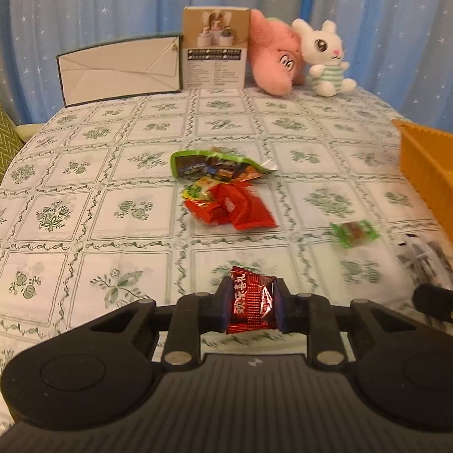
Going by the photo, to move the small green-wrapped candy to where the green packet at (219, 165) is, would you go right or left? left
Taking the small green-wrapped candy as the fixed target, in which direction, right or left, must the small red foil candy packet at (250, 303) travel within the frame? right
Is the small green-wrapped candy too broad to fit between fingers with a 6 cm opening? nope
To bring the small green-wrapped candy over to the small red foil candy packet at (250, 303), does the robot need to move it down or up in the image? down
